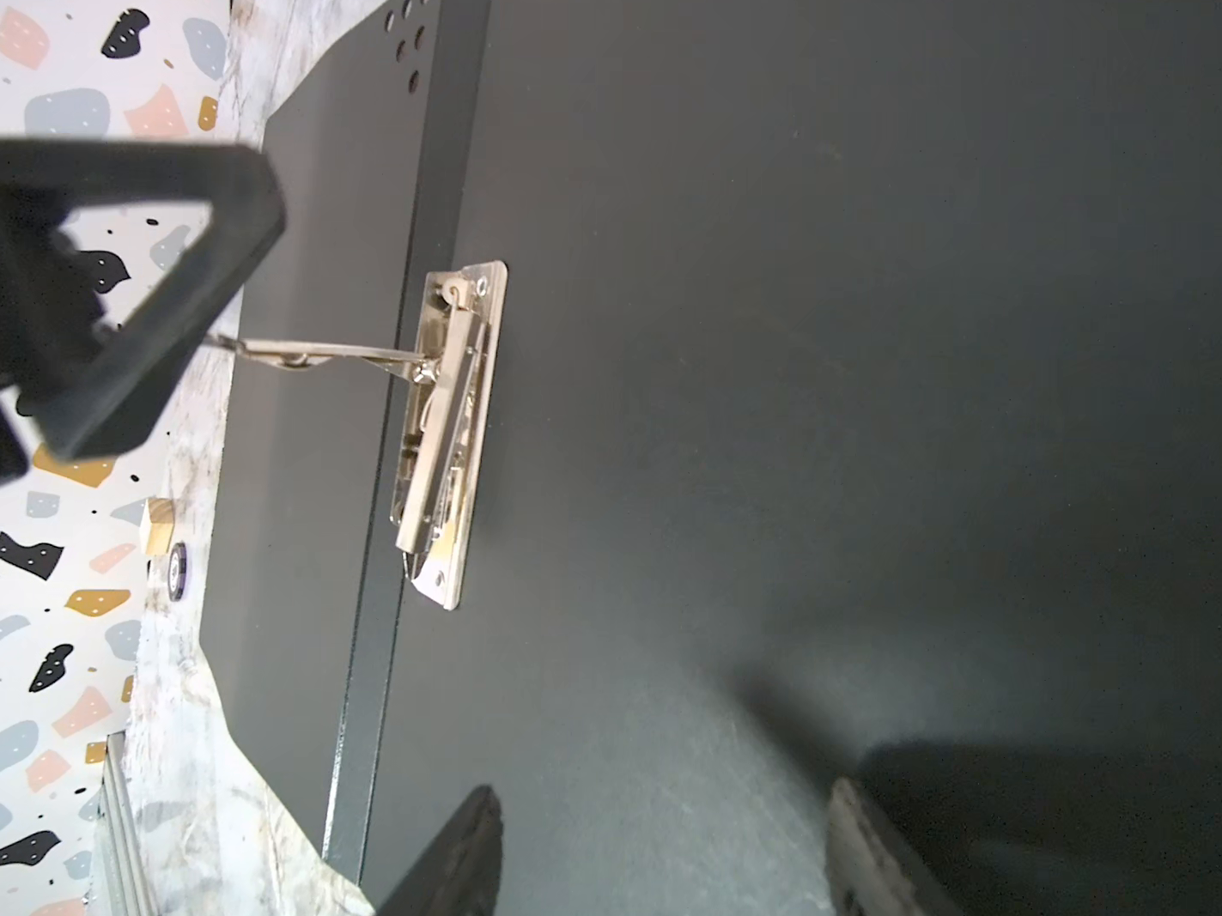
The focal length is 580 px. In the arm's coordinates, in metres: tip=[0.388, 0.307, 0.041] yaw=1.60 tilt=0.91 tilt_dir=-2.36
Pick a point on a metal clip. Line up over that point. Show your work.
Metal clip: pixel (447, 431)
Going straight down, the gripper lands at: (733, 780)
Gap right in the image: about -0.098 m
Gap up in the image: about 0.077 m
Image right, in the arm's axes = (cos(yaw), sin(yaw)) = (cos(1.60), sin(1.60)) = (-0.029, 1.000)
Image up, in the arm's axes = (-sin(yaw), cos(yaw)) = (-1.000, -0.029)
Move = gap right * image right + gap up * image up = -0.098 * (-0.029, 1.000) + 0.077 * (-1.000, -0.029) = (-0.074, -0.100) m
Target = tip + move = (0.388, 0.307) + (-0.074, -0.100) = (0.314, 0.207) m
Length of the move = sqrt((-0.074)^2 + (-0.100)^2) = 0.124 m
Lined up before the move (within 0.02 m)? 0.124 >= 0.02, so no
